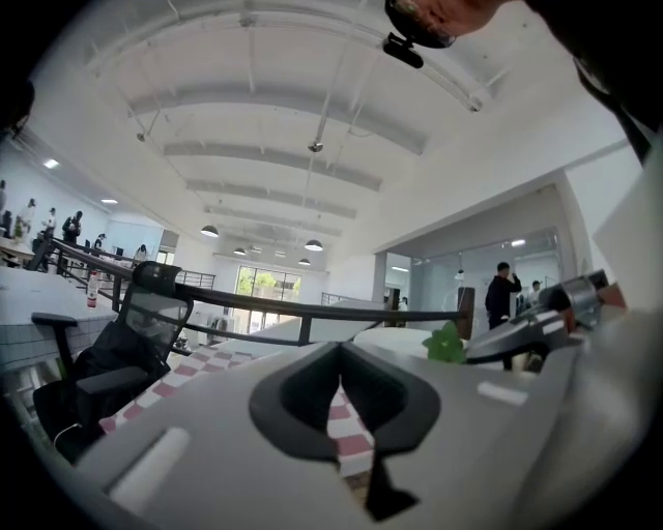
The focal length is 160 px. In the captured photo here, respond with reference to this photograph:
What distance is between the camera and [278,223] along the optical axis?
5.265 meters

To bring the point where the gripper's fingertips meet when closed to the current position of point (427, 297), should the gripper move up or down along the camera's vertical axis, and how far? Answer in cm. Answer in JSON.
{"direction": "down", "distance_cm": 90.9}

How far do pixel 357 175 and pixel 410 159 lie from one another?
1.267 m

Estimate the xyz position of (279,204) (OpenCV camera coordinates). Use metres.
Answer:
(-1.686, -1.865, 4.461)

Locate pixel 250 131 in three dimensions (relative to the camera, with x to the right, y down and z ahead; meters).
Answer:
(-1.632, -2.594, 2.266)

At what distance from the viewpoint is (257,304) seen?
0.805 m

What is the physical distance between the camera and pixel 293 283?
5980 millimetres

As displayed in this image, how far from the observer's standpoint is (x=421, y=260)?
456.6 cm

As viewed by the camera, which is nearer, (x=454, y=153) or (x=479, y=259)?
(x=454, y=153)

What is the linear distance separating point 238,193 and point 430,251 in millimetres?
5538

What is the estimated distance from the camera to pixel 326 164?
10.107 feet

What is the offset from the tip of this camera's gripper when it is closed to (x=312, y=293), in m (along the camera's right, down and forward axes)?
(-0.872, 1.063, 5.936)

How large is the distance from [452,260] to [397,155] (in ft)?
9.664

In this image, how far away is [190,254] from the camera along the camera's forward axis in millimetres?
4163

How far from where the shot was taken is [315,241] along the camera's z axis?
4.304m

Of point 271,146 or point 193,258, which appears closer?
point 271,146

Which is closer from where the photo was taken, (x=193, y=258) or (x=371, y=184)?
(x=371, y=184)

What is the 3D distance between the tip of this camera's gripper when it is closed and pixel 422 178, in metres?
2.929

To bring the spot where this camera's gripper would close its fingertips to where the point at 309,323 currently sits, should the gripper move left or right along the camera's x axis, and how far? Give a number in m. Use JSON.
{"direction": "left", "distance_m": 0.158}

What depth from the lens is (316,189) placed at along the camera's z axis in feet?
12.864

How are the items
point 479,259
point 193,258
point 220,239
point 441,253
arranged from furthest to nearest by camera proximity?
point 220,239
point 193,258
point 441,253
point 479,259

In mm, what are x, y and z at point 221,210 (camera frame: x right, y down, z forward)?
(-4003, -1936, 4667)

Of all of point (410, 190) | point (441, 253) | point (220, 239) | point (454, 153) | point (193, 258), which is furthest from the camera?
point (220, 239)

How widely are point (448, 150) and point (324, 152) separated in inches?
87.63

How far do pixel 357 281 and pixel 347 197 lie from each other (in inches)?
95.54

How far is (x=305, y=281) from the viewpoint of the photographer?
605.0 centimetres

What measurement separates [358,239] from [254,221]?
369.4cm
